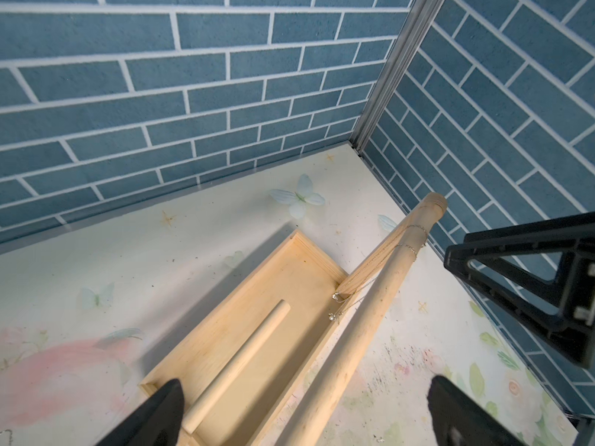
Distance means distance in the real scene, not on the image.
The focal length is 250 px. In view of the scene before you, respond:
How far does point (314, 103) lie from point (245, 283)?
0.352 m

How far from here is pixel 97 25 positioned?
262mm

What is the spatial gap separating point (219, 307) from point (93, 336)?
0.163m

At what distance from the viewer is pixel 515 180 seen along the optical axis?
426 millimetres

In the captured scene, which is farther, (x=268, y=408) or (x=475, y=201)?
(x=475, y=201)

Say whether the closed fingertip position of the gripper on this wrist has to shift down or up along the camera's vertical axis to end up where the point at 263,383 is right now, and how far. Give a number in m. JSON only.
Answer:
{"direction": "down", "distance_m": 0.158}

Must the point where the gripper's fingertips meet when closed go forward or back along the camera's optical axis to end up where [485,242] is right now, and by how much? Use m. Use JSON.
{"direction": "forward", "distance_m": 0.078}

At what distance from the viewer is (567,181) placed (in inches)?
14.65

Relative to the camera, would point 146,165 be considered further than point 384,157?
No

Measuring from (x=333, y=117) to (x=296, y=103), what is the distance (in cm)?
12.5

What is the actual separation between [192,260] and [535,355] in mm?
695

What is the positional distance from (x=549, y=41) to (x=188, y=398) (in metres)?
0.669

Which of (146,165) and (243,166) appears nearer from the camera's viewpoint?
(146,165)

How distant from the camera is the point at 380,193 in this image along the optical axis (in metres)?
0.588

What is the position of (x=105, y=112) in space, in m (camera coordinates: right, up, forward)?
(-0.233, 0.126, 0.322)

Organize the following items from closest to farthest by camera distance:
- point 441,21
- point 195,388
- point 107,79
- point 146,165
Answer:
point 107,79
point 195,388
point 146,165
point 441,21

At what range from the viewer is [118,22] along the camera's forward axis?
0.269 metres

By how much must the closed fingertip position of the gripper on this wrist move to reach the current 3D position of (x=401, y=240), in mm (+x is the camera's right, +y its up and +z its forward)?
(85, 41, 118)

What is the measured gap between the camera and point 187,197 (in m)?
0.466

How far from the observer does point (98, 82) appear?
11.62 inches

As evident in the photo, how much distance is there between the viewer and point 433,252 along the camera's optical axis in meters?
0.539

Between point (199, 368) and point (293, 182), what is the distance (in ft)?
1.173

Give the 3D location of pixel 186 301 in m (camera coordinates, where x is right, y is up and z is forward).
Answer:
(-0.167, -0.111, 0.378)

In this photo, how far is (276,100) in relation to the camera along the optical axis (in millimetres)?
452

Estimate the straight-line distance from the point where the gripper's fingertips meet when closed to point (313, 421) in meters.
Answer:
0.060

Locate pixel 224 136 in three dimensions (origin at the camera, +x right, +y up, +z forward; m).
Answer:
(-0.128, 0.140, 0.451)

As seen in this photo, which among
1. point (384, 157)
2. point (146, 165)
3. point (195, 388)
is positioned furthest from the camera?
point (384, 157)
